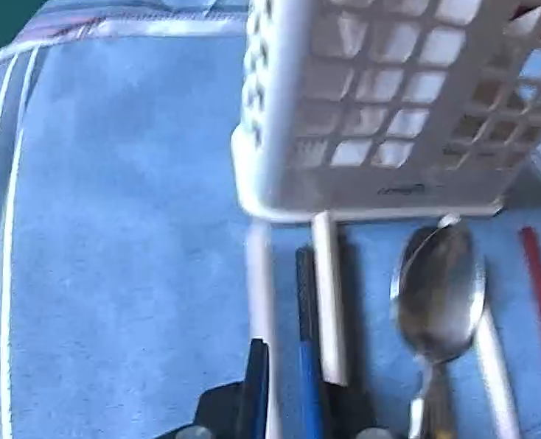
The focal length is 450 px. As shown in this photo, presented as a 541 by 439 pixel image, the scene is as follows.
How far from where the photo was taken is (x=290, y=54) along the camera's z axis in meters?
0.138

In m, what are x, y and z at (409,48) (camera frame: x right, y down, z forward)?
(0.046, -0.058, 0.139)

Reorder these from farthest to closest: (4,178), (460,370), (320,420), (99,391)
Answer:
(4,178) → (460,370) → (99,391) → (320,420)

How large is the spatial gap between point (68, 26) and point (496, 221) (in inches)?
11.81

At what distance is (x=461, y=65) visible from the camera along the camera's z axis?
146 mm

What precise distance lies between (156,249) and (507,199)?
19.0 cm

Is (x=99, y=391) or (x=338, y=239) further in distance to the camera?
(x=338, y=239)

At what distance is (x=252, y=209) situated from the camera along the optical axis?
7.82 inches

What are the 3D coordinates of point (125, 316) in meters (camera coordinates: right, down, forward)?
(-0.054, 0.035, 0.159)

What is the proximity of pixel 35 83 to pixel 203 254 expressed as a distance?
0.155m

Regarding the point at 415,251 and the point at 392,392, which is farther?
the point at 415,251

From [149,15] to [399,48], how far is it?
221mm

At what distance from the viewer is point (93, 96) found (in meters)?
0.232

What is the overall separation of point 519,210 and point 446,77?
119 mm

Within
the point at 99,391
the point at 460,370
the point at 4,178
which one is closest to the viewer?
the point at 99,391

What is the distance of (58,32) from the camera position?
0.269m

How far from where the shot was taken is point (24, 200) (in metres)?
0.184

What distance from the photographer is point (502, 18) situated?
130mm

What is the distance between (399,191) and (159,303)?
11.7cm

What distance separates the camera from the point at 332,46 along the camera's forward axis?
13.6 cm

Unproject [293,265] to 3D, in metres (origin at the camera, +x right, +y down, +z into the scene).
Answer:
(0.010, 0.019, 0.186)

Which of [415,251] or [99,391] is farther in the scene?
[415,251]

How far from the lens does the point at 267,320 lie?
0.167m
